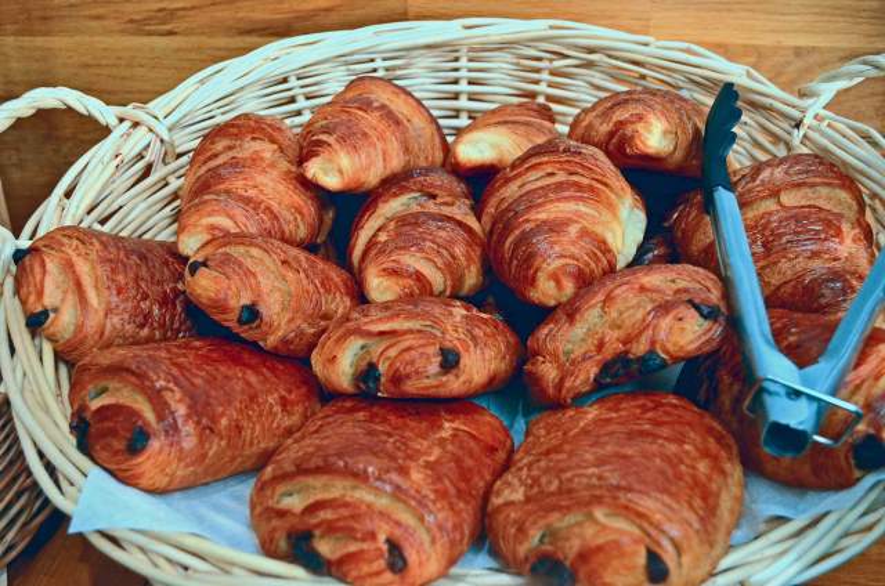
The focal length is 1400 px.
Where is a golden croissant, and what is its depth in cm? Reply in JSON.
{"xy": [418, 238], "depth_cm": 79.2}
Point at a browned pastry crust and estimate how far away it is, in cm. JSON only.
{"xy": [187, 411], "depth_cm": 71.6}
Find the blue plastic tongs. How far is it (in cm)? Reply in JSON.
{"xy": [765, 362], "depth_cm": 65.9}
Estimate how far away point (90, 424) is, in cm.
71.8
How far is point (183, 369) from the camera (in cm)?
73.4
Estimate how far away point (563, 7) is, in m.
1.03
